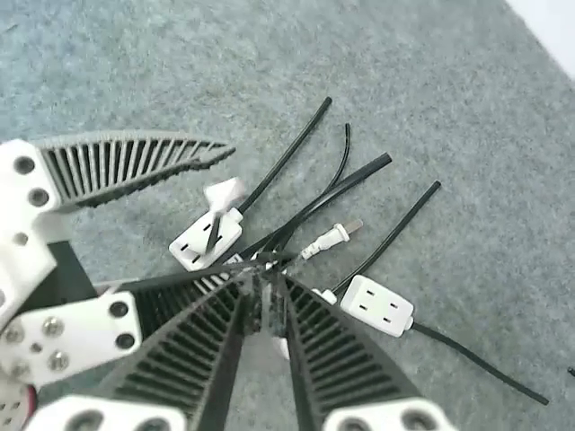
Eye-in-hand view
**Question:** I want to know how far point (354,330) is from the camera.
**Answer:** 0.102 metres

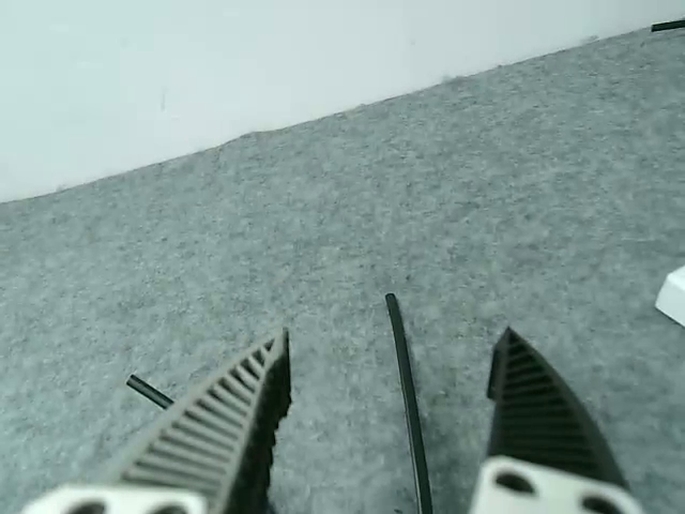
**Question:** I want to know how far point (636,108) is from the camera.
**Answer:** 0.333 metres

